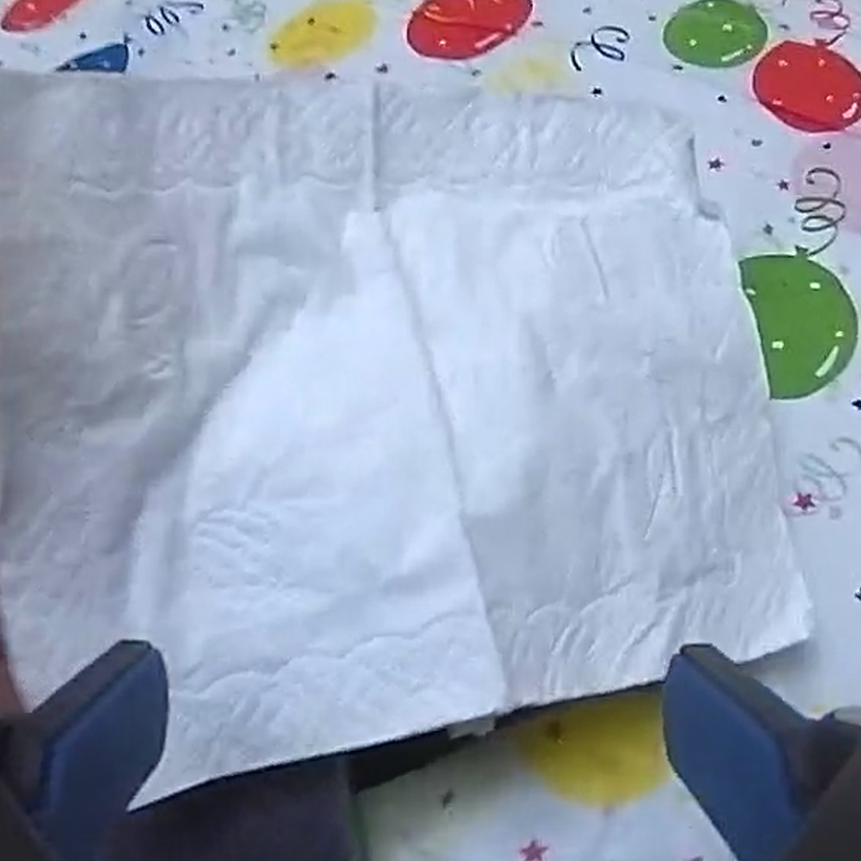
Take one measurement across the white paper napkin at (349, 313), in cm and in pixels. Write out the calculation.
Physical span ≈ 12.3 cm
Edge pixels: (305, 82), (429, 729)
Span in the image = √((429 − 305)² + (729 − 82)²) = 659 px
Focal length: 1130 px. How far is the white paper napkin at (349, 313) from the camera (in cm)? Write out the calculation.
Distance = focal length × physical span ÷ span in the image = 1130 × 12.3 ÷ 659 = 21.1 cm
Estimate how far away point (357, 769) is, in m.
0.238
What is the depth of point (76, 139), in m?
0.178
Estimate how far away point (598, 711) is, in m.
0.241
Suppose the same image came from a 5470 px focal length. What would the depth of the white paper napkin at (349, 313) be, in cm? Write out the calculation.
Distance = focal length × physical span ÷ span in the image = 5470 × 12.3 ÷ 659 = 102.1 cm
